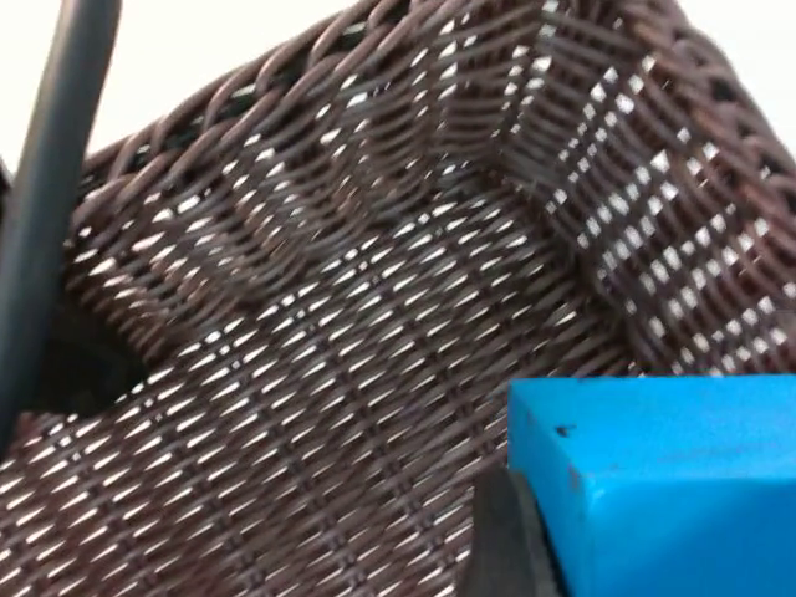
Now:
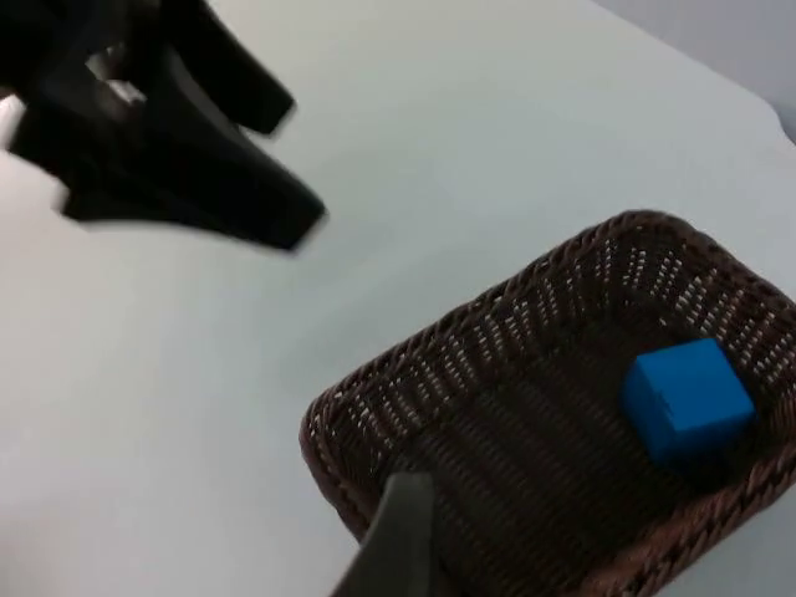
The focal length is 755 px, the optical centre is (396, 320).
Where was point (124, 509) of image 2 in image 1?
out of view
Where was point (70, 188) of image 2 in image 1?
moved
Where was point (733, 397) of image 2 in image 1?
out of view
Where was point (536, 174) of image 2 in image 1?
out of view
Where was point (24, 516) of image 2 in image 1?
out of view
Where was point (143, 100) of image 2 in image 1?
moved
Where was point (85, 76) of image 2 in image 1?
moved
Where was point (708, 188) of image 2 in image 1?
out of view
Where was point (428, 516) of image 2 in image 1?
on the gripper
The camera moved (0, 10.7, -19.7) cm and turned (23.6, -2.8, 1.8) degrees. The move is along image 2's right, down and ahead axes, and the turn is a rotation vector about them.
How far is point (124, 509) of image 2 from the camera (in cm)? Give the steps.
Same point in image 1: out of view, so can't triangulate
Estimated depth: about 48.1 cm
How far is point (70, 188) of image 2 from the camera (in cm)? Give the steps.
Same point in image 1: it moved, so can't triangulate
Estimated depth: about 21.5 cm
